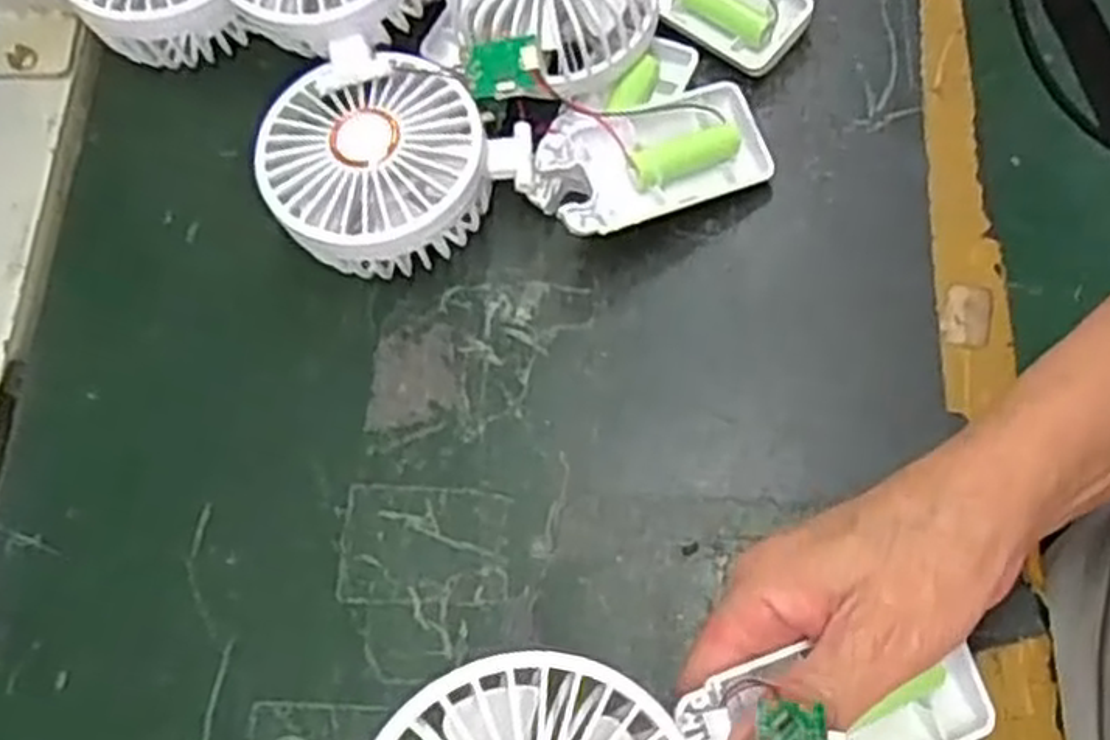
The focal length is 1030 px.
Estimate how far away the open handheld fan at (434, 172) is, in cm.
42.1
